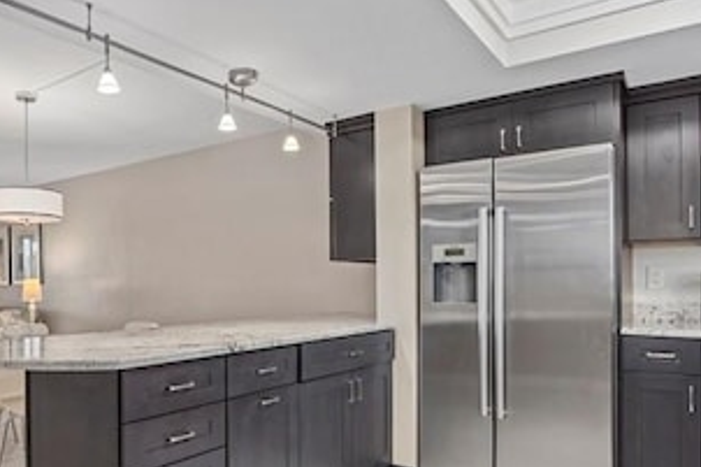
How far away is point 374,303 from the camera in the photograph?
414cm

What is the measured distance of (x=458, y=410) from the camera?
3.36 metres

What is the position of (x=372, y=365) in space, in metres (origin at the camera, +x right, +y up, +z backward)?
(0.10, -0.77, -3.35)

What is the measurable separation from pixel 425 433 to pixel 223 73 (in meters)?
2.32

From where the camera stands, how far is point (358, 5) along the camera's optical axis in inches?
95.2

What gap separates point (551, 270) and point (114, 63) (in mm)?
2565

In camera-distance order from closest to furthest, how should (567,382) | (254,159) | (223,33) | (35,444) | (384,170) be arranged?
(35,444) < (223,33) < (567,382) < (384,170) < (254,159)

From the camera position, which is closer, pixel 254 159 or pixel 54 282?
pixel 254 159

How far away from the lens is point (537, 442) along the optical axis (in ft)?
10.4

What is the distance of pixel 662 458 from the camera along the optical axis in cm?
304

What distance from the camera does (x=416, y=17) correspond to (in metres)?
2.54

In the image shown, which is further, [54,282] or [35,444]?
[54,282]

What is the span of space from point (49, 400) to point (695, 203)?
3209 mm

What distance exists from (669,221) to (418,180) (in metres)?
1.29

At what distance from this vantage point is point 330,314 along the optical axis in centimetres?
431

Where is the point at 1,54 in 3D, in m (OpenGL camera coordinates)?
(-1.94, 0.98, -3.09)

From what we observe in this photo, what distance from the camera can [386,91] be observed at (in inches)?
135

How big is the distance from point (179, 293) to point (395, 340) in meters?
2.54

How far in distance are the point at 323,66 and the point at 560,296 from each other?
167 cm

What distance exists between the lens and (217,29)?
255 centimetres

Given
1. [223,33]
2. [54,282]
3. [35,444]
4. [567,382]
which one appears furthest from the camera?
[54,282]

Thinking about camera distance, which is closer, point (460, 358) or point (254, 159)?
point (460, 358)

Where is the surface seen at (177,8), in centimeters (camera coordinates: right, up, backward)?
(-69, 87, -232)
